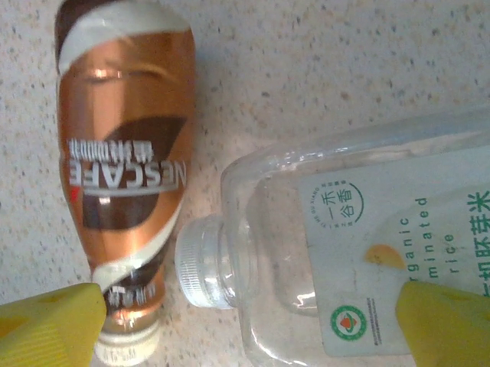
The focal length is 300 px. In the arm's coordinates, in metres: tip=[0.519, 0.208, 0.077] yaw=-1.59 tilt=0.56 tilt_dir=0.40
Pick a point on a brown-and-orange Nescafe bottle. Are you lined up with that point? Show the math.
Brown-and-orange Nescafe bottle: pixel (122, 176)
Going straight down, the gripper lands at: (279, 259)
Offset right in the image ≈ -0.055 m
Offset up in the image ≈ 0.040 m
Image right, in the arm's axes = (cos(yaw), sin(yaw)) = (cos(-1.59), sin(-1.59)) = (-0.019, -1.000)
Image up, in the arm's axes = (-sin(yaw), cos(yaw)) = (1.000, -0.019)
Move = offset right × image right + offset up × image up = -0.055 × (-0.019, -1.000) + 0.040 × (1.000, -0.019) = (0.041, 0.054) m
Goal = tip + move = (0.519, 0.208) + (0.041, 0.054) = (0.560, 0.262) m
Distance to move = √(0.041² + 0.054²) = 0.068 m
Lined up (within 0.02 m)? 0.068 ≥ 0.02, so no
